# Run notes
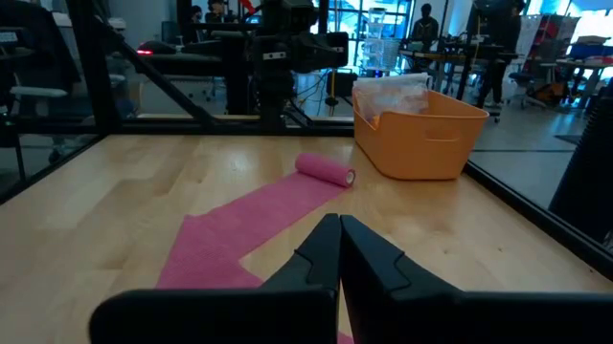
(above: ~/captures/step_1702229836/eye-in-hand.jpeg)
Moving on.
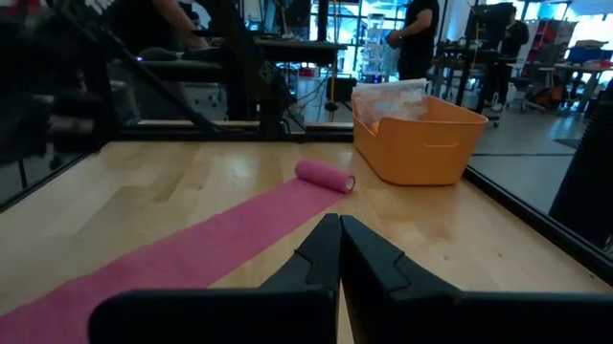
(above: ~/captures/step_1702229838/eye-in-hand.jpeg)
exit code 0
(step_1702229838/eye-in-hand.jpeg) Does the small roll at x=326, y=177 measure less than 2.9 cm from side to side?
no
